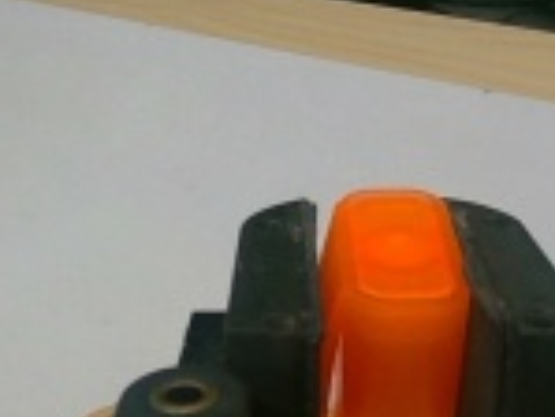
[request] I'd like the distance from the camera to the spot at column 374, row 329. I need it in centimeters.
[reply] around 8 centimeters
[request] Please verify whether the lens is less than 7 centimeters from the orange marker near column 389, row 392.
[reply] no
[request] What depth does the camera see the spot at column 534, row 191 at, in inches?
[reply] around 11 inches
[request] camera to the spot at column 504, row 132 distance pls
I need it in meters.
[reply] around 0.32 meters
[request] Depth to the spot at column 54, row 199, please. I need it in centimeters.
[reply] around 33 centimeters
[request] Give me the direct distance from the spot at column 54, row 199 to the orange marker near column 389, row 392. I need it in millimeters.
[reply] around 266 millimeters
